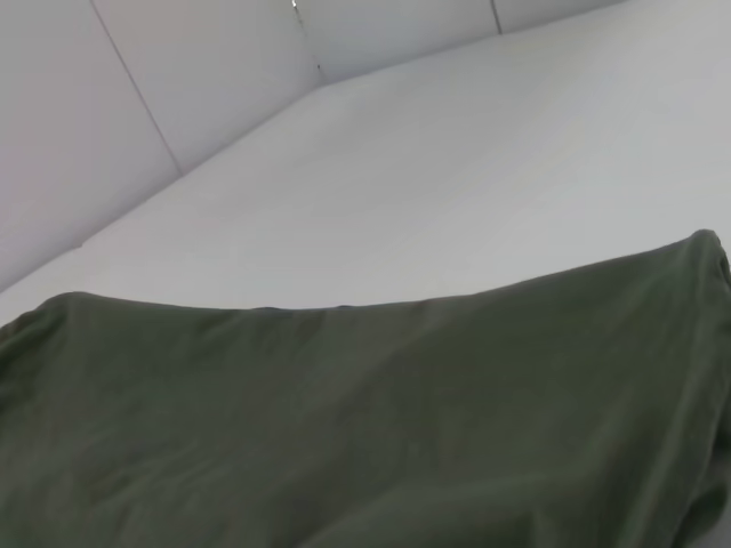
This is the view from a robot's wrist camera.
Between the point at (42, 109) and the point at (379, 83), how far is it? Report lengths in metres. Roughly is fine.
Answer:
roughly 0.50 metres
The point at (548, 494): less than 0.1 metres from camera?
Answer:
no
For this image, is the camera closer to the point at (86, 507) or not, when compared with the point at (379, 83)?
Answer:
yes
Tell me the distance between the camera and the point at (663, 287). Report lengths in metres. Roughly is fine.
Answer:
roughly 0.33 metres
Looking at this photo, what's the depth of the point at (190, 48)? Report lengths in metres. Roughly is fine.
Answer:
roughly 1.10 metres
